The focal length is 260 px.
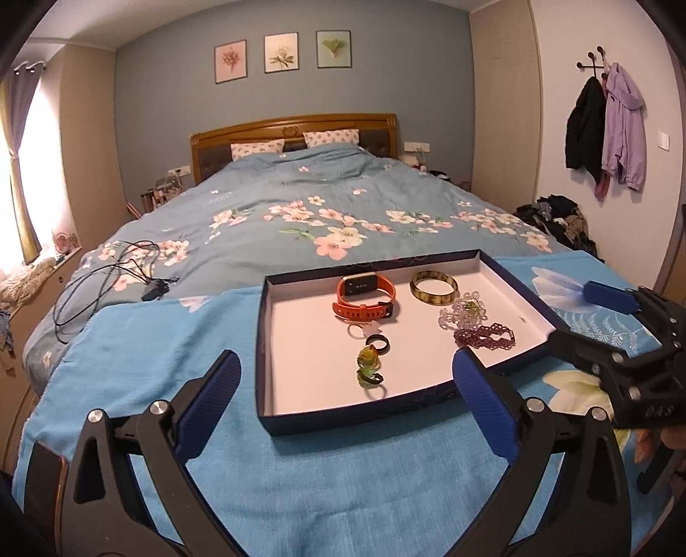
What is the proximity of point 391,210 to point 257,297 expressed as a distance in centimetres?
72.3

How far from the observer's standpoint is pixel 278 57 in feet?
5.250

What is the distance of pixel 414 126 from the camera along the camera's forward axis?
207.5 centimetres

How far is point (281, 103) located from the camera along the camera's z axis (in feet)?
6.011

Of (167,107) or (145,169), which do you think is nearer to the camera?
(167,107)

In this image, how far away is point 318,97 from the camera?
72.93 inches

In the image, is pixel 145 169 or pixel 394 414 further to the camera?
pixel 145 169

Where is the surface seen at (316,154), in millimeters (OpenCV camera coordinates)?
(-217, -877, 1763)

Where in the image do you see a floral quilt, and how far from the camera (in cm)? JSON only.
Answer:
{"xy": [300, 202], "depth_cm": 85.0}

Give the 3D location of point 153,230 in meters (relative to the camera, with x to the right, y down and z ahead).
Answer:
(-0.782, -0.184, 0.851)

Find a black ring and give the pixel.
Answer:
(378, 343)

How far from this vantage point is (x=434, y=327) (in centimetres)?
26.0

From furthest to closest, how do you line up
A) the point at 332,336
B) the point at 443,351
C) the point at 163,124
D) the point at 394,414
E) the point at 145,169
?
the point at 145,169
the point at 163,124
the point at 332,336
the point at 443,351
the point at 394,414

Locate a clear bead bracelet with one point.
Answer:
(465, 311)

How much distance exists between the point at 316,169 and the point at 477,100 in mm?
1820

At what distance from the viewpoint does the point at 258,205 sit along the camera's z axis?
0.820 meters

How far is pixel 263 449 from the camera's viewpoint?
0.153 meters

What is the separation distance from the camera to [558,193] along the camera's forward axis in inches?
52.53

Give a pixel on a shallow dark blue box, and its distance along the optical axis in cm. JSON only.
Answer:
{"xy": [268, 422], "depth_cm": 15.1}

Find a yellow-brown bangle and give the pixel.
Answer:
[434, 287]

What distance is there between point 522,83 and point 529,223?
3.913 feet

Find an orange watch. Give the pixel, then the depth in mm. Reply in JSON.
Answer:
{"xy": [365, 296], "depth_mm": 312}

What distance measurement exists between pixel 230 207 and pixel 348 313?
77.3 centimetres
